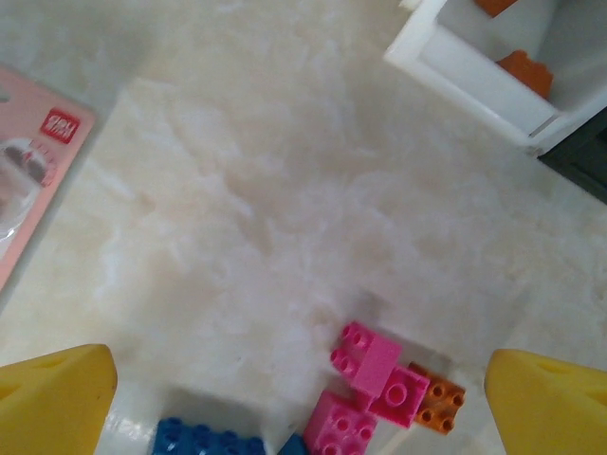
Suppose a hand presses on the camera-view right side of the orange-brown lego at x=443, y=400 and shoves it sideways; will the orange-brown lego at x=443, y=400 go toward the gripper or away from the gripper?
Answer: toward the gripper
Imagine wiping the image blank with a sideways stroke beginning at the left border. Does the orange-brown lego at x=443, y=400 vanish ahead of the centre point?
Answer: no
